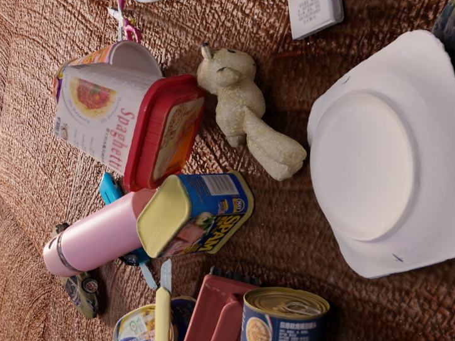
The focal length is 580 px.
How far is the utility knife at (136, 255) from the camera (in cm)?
76.8
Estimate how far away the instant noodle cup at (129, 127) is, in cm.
59.4
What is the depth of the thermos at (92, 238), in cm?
74.3
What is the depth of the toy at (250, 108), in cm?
54.1
